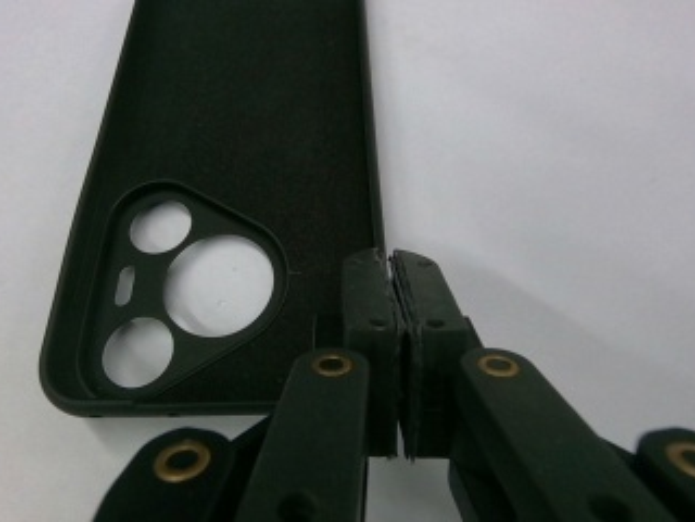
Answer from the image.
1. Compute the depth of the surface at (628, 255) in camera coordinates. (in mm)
119 mm
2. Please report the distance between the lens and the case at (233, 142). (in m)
0.134 m
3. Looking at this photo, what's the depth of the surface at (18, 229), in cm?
14.2 cm
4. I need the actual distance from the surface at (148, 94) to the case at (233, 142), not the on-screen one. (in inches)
1.5 in
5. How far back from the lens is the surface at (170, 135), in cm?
13.6 cm
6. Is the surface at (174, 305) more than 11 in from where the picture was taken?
No
